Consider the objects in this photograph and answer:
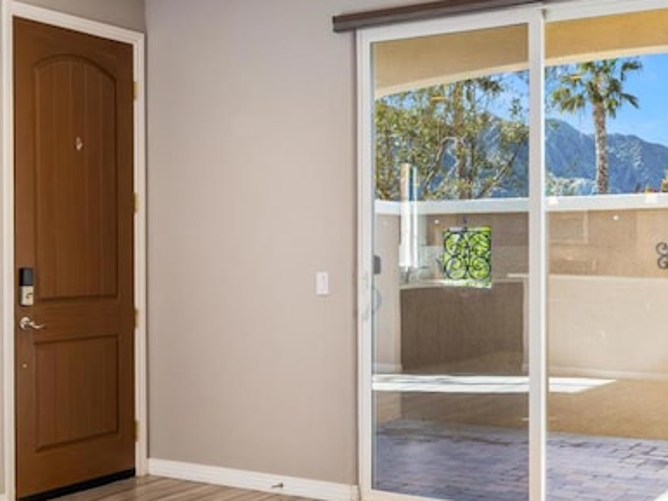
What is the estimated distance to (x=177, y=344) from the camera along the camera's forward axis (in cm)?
579

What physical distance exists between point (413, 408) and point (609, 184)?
142 cm

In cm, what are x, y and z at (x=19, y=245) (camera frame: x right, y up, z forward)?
(-155, 3, 507)

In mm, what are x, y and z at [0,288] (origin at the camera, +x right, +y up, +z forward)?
(-1622, -186, 4980)

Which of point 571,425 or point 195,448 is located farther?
point 195,448

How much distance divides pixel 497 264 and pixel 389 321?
2.06ft

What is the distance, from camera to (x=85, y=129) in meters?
5.47

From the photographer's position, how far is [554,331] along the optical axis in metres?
4.85

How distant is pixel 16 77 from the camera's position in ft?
16.6

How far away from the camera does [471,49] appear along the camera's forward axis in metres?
5.02

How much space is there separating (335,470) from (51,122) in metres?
2.30

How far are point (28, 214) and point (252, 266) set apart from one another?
1.20 meters

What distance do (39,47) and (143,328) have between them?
1.67 metres

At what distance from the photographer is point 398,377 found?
5.21 meters

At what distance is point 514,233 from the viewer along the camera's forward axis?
492 centimetres

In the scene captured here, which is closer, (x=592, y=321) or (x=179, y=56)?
(x=592, y=321)

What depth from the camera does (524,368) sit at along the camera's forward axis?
4881 mm

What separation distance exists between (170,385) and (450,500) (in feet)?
5.63

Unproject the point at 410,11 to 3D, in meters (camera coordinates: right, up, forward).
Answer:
(0.36, 1.15, 5.05)

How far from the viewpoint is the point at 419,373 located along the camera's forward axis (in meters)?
5.16

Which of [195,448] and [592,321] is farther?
[195,448]
